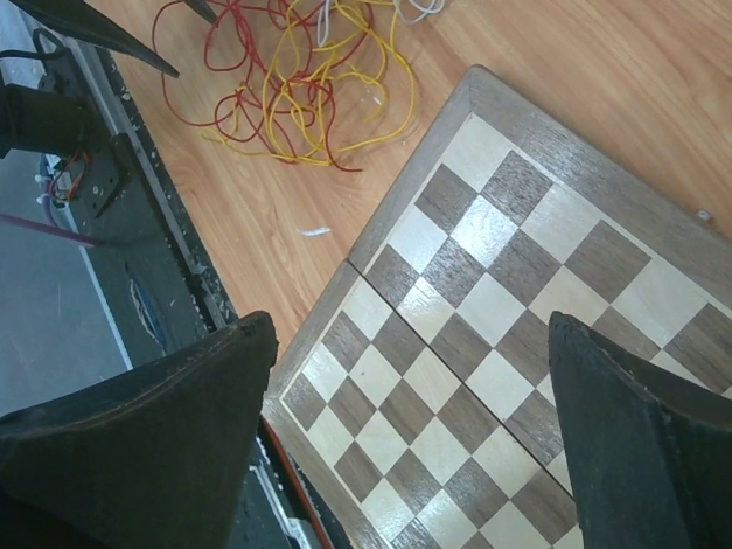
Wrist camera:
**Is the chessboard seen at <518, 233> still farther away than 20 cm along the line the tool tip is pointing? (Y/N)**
N

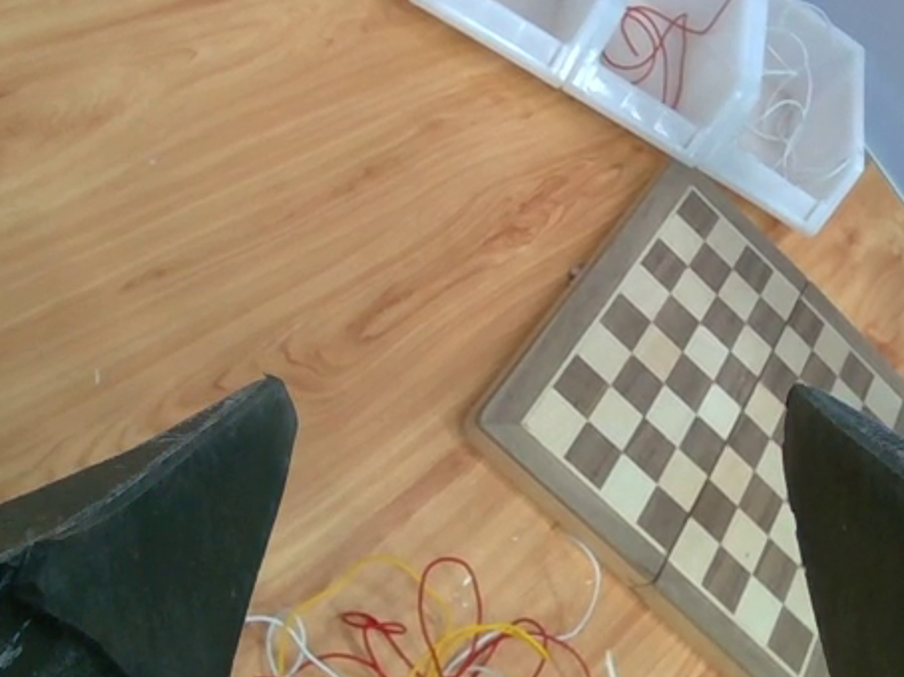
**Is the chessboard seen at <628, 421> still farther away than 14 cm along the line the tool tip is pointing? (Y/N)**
Y

